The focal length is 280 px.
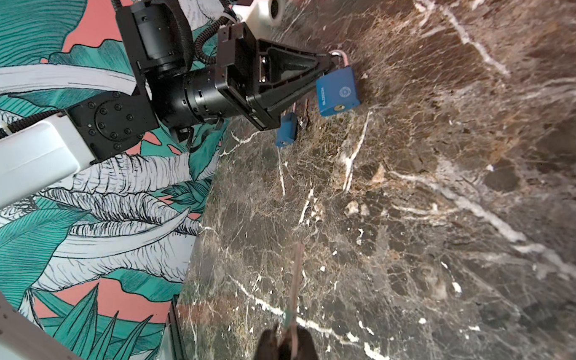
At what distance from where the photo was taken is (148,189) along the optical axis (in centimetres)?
66.6

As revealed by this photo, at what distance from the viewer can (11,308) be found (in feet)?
1.051

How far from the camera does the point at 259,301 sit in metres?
0.342

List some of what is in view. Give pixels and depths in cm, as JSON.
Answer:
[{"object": "table", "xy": [494, 191], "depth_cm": 15.7}, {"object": "small brass keyway", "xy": [338, 108], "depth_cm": 27.3}, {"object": "key", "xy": [296, 275], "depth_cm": 28.3}]

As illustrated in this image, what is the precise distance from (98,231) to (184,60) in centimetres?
50.3

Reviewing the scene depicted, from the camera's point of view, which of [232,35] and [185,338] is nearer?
[232,35]

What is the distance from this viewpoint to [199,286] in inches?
21.67

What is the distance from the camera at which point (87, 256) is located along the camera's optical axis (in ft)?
2.041

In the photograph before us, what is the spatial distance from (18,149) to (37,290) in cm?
49.8

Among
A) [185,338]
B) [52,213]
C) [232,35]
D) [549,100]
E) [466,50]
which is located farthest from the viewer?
[52,213]

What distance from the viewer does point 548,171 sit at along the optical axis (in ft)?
0.455

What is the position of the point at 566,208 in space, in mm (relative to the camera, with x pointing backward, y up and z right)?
(-130, -12, 125)

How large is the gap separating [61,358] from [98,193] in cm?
36.1

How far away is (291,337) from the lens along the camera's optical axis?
3.26 inches

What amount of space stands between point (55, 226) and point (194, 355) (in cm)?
39.6

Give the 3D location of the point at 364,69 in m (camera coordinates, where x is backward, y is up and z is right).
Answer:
(-0.280, 0.101, 0.075)

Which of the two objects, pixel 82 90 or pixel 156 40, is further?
pixel 82 90

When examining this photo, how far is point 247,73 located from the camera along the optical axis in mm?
283
